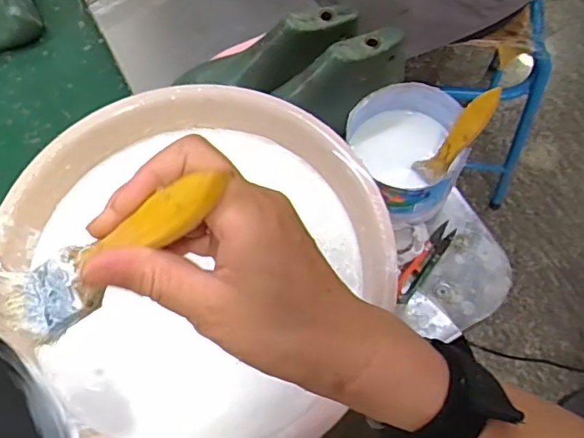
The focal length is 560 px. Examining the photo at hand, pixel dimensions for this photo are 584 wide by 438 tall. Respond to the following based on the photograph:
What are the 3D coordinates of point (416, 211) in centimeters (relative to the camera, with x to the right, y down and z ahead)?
(11.1, -0.7, 51.0)

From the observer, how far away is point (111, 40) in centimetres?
67.7

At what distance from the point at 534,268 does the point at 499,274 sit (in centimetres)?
83.4

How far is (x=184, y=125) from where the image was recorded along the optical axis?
0.50 meters

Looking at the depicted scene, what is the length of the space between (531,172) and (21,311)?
1331mm

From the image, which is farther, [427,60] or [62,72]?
[427,60]

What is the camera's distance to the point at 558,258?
4.266 feet

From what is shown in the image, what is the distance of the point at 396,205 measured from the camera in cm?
50.2

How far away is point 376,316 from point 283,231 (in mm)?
69

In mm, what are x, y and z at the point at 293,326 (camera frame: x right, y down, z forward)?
(0, 45, 234)

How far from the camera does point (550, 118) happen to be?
1.43 m

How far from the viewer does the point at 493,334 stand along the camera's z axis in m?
1.23

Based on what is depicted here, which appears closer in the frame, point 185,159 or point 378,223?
point 185,159

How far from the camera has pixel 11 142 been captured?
0.66 m

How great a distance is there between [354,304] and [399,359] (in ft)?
0.10

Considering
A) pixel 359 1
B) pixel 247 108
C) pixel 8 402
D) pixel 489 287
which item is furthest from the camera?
pixel 359 1

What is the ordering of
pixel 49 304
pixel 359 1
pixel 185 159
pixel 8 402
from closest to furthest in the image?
pixel 185 159, pixel 49 304, pixel 8 402, pixel 359 1

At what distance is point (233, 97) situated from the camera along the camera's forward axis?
0.48 m

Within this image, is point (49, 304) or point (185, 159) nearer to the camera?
point (185, 159)

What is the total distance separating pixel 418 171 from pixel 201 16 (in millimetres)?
342

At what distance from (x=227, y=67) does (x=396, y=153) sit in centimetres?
20.1

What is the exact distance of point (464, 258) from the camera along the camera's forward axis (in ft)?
1.78

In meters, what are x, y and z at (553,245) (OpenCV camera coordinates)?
(0.592, 0.061, 1.310)
